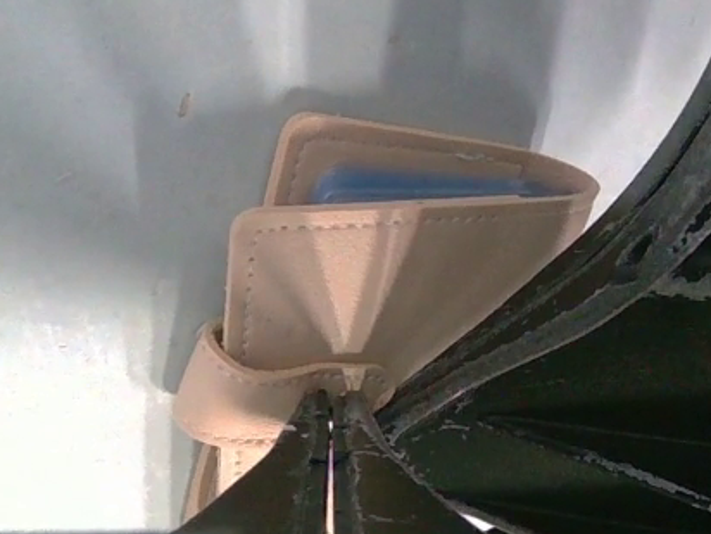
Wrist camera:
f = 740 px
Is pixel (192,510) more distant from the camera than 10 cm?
Yes
